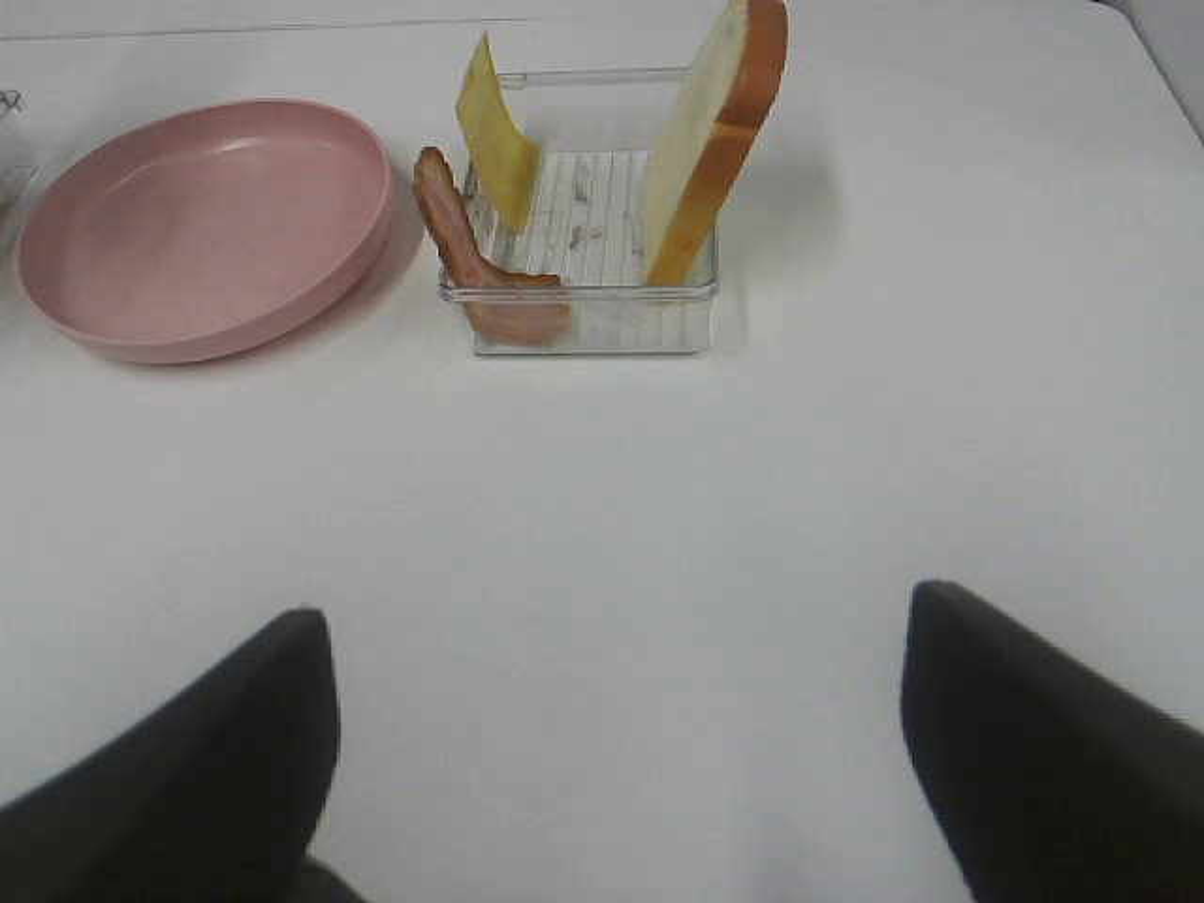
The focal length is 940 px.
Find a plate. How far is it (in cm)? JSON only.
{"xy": [219, 224], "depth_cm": 55.5}
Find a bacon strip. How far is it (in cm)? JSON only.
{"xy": [512, 324], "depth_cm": 46.1}
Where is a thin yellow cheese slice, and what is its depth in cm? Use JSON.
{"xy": [503, 155], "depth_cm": 53.7}
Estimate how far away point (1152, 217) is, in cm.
51.4
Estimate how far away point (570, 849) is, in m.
0.327
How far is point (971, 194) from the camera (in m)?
0.536
